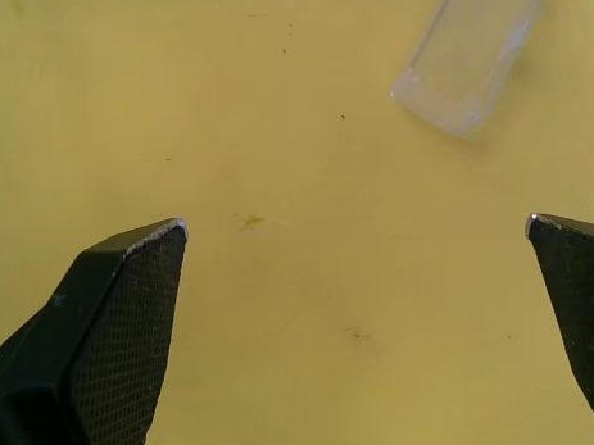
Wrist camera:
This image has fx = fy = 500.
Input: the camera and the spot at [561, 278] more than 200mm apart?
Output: Nope.
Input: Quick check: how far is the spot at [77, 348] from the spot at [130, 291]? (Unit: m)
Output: roughly 0.015m
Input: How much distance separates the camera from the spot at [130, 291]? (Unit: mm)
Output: Maybe 76mm.
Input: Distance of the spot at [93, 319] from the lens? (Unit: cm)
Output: That's 6.5cm.
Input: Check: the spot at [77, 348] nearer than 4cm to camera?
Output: Nope.
